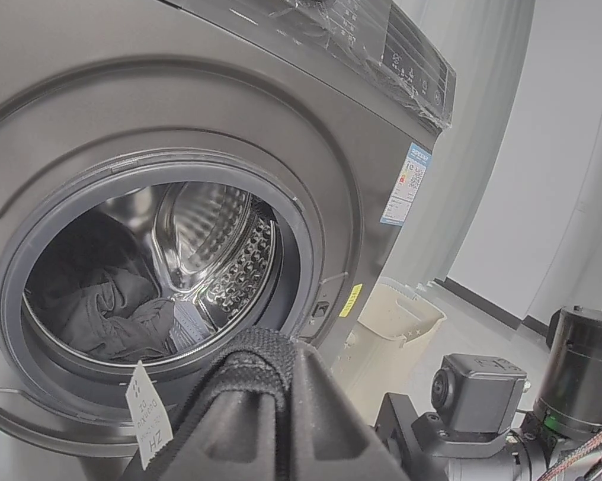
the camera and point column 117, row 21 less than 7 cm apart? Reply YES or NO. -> NO
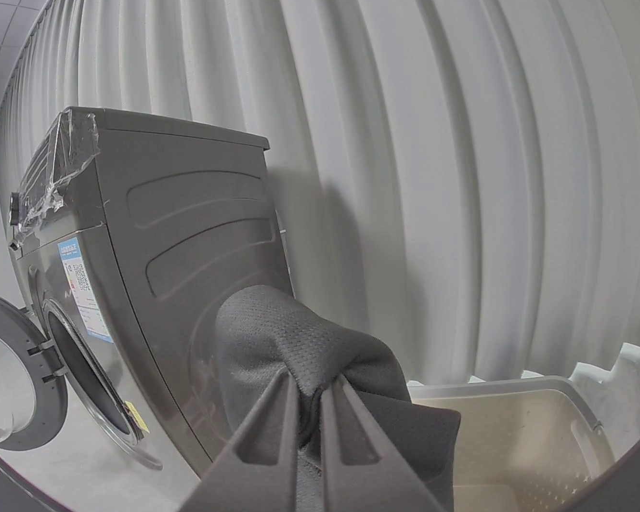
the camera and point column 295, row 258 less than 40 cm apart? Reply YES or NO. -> NO
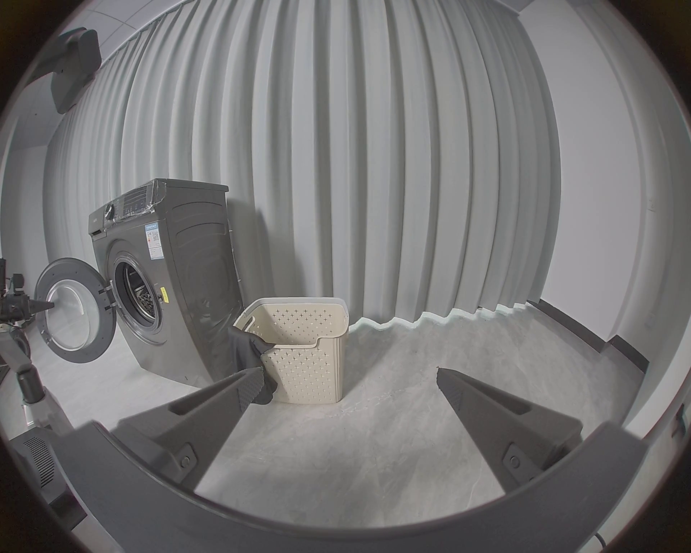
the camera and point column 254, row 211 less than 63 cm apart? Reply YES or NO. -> NO
